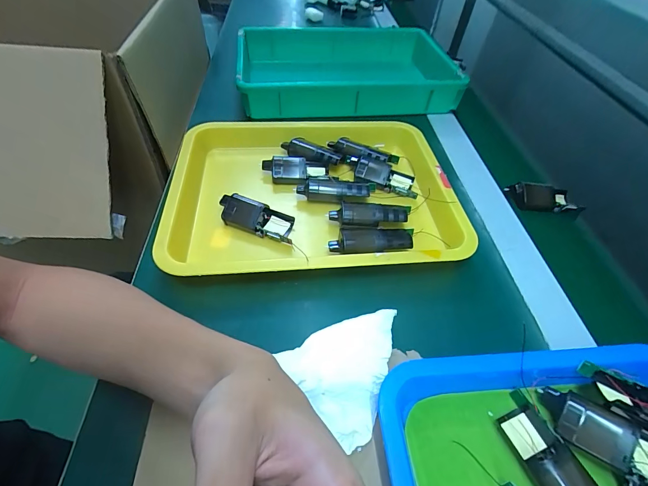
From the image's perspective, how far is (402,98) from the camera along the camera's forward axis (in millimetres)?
551

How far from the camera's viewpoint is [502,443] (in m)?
0.254

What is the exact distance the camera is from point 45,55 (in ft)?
1.089

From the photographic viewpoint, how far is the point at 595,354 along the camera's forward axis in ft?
0.891

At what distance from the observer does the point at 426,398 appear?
0.269 m

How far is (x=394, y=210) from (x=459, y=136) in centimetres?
26.0

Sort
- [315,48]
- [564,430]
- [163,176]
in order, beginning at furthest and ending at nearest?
[315,48] → [163,176] → [564,430]

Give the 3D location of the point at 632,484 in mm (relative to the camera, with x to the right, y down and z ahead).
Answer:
(209, 164, 228)

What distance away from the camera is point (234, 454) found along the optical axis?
0.371ft

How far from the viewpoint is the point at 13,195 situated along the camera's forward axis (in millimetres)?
357

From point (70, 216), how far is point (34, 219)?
0.039 meters

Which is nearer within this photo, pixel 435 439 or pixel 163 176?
pixel 435 439

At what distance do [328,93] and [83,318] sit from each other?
1.423 ft

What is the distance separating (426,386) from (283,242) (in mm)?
201

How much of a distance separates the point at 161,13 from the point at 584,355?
0.995 m

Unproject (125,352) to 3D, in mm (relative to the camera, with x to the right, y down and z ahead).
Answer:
(-135, 74, 228)

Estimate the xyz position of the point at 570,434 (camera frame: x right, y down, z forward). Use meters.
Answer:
(0.179, 0.139, 0.244)

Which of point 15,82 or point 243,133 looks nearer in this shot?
point 15,82

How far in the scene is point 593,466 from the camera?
0.247m

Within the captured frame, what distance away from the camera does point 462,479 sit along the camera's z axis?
0.239 meters

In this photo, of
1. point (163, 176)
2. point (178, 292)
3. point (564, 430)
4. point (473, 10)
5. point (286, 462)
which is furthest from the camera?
point (473, 10)

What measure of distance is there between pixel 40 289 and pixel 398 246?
31.5 centimetres

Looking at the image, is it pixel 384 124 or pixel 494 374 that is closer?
pixel 494 374
